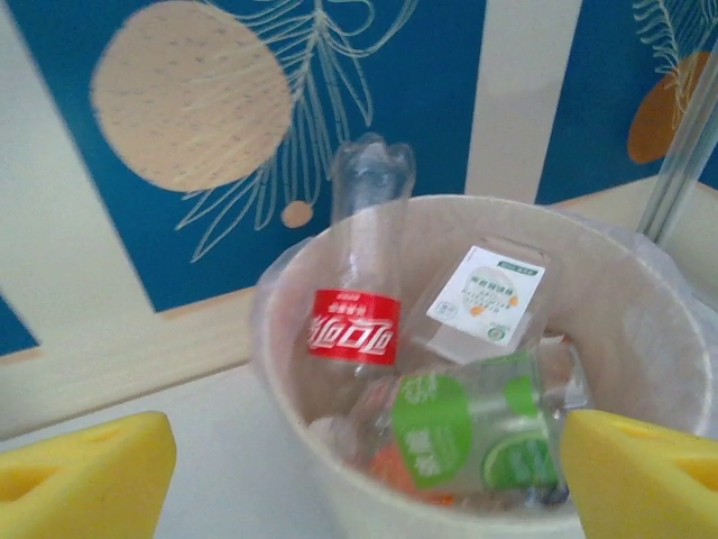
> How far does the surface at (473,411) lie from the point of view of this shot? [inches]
8.5in
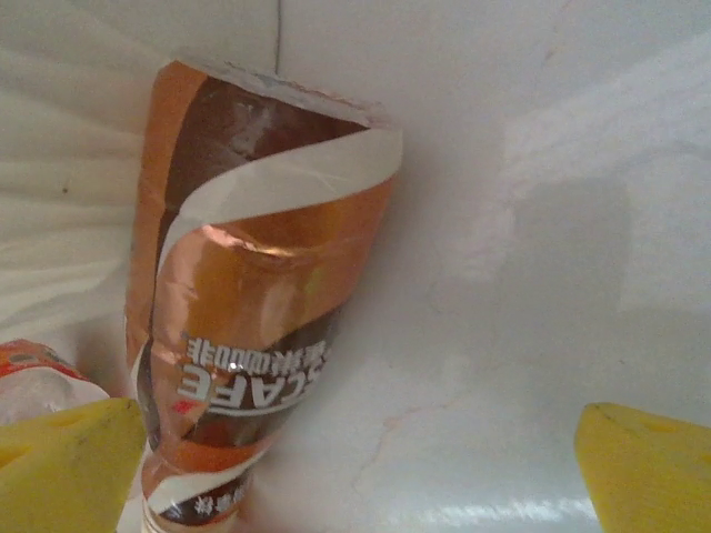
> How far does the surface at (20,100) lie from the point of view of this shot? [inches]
3.2in
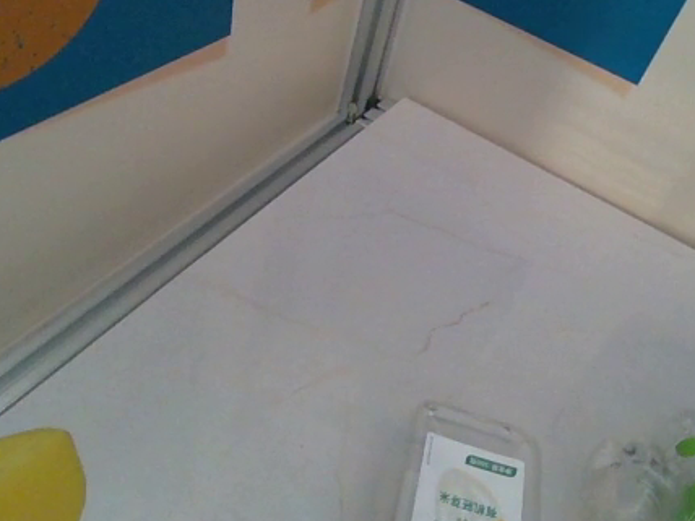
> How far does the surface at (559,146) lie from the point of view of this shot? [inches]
26.0in
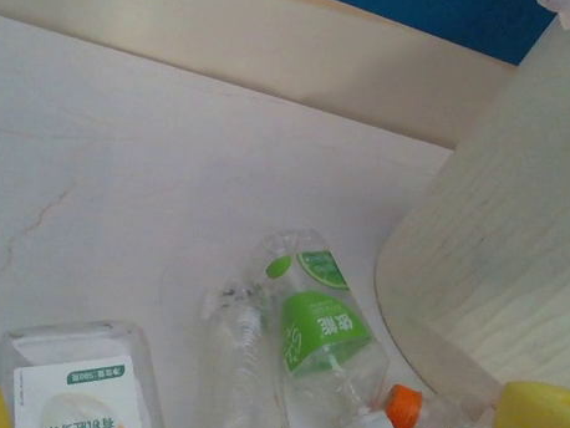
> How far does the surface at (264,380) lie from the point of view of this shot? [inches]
11.7in
